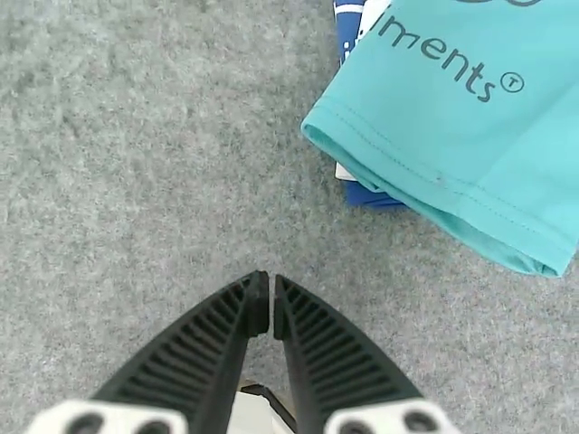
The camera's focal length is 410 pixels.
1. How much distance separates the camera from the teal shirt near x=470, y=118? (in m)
I'd estimate 0.195 meters.
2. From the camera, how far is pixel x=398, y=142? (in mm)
Roughly 193 millimeters.
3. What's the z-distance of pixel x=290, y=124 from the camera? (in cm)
Approximately 25.0 centimeters.
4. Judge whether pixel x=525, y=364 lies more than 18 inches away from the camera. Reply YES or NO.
NO.
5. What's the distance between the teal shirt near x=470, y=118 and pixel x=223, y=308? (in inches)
About 5.9 inches apart.
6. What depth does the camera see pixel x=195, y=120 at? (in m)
The camera is 0.244 meters from pixel x=195, y=120.
